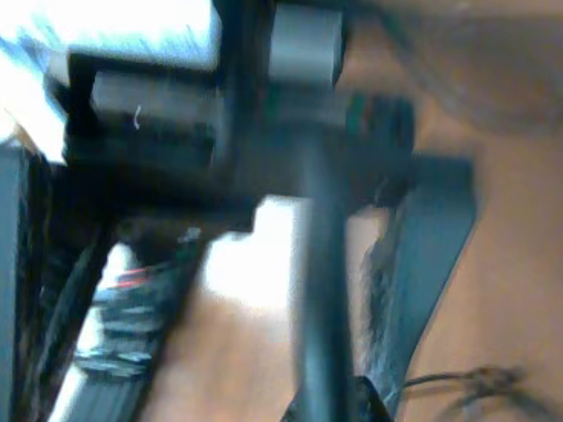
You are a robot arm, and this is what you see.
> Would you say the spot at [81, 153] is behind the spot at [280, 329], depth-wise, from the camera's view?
no
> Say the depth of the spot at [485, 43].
I'd say 80.3 cm.
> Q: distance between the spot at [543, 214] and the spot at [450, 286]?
Somewhere around 15.8 cm.
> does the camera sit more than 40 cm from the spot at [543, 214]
yes
